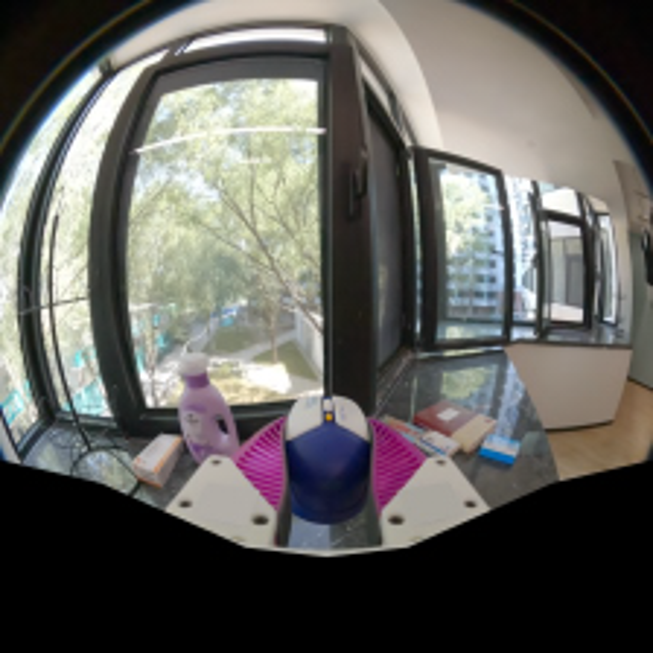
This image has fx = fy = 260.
Q: Depth ordering question: the surface at x=520, y=284 in front of the surface at x=386, y=316 relative to the camera?
A: Yes
B: No
A: B
Q: Looking at this photo, would you say the surface at x=345, y=205 is nearer to the camera than the surface at x=529, y=269?
A: Yes
B: No
A: A
Q: depth from camera for the surface at x=499, y=319
A: 528 cm
B: 65 cm
C: 263 cm
D: 131 cm
A: D
Q: Kindly provide the distance between the surface at x=529, y=269 and the surface at x=520, y=284.
A: 25 cm
B: 15 cm
A: B
